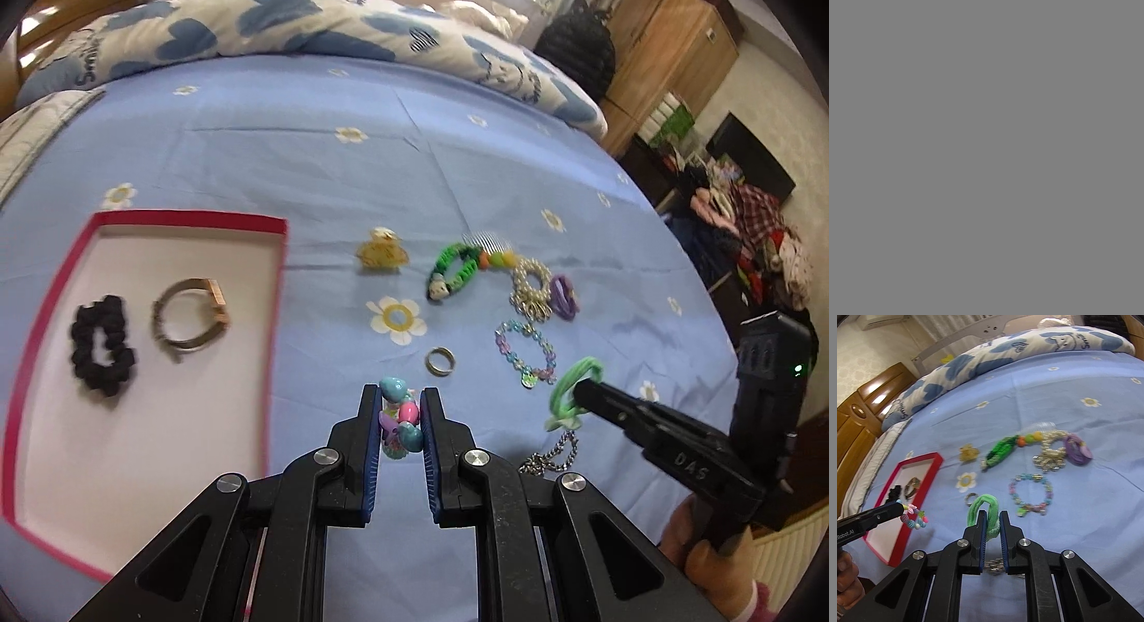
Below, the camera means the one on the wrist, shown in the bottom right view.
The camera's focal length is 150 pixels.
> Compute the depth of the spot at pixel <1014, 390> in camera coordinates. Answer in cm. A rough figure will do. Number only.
43
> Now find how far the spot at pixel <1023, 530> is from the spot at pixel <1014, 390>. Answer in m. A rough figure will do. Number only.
0.42
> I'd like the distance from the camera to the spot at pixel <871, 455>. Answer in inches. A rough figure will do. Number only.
25
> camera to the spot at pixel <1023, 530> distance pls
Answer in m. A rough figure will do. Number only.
0.17
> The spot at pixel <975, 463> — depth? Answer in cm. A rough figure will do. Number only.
29
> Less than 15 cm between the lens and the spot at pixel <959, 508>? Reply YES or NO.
NO
